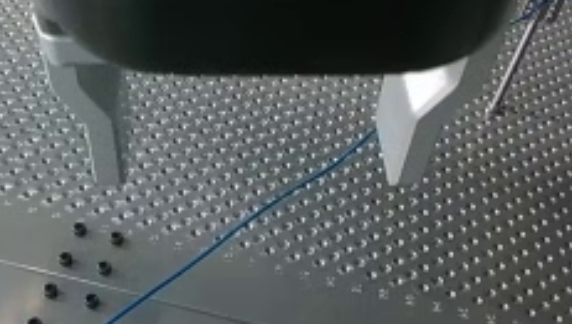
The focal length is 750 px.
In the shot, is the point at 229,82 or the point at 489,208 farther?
the point at 229,82

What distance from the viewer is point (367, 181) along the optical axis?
0.672 metres

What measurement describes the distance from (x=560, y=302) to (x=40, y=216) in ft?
1.339

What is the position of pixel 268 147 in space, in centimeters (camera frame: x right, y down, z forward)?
(-1.6, -1.3, 68.2)

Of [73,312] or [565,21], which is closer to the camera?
[73,312]

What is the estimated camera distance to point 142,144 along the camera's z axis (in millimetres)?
656

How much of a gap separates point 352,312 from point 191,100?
0.861ft

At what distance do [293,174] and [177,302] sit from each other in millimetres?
173

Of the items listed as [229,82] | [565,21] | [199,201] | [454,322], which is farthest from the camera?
[565,21]

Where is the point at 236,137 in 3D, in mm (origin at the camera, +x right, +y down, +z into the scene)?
(-45, -23, 684)

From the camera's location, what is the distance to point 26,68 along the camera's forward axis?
70.6cm

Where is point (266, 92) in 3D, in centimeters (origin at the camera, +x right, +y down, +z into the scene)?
(-1.9, -6.8, 73.8)

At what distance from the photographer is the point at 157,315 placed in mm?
533

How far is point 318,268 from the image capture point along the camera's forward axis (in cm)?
59.2

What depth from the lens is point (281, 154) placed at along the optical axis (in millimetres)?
678

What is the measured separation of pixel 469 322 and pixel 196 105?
0.306 metres

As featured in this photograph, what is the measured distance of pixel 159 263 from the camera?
56.8 centimetres

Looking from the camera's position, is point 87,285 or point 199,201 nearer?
point 87,285

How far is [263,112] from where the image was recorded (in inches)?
28.16

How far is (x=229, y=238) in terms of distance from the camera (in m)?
0.576

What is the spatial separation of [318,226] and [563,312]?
19.3 cm

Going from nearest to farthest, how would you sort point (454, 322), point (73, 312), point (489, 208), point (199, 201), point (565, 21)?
1. point (73, 312)
2. point (454, 322)
3. point (199, 201)
4. point (489, 208)
5. point (565, 21)

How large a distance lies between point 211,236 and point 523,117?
0.359 metres
